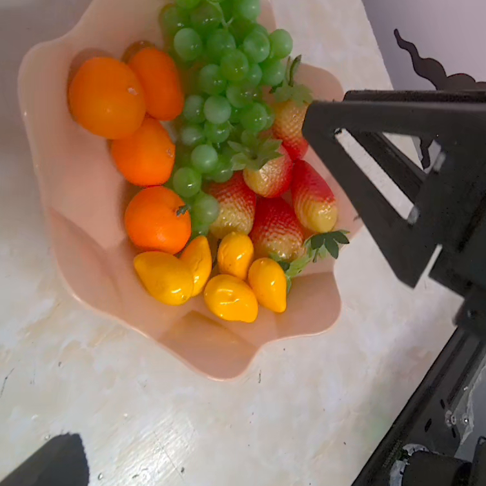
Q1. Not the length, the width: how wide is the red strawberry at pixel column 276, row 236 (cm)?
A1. I'd put it at 3.8 centimetres.

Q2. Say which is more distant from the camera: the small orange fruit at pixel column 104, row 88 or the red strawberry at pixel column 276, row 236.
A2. The red strawberry, I'd say.

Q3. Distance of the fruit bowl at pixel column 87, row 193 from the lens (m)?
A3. Its depth is about 0.249 metres.

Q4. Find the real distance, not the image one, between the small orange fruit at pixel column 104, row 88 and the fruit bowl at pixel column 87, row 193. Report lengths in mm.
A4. I'd say 57 millimetres.

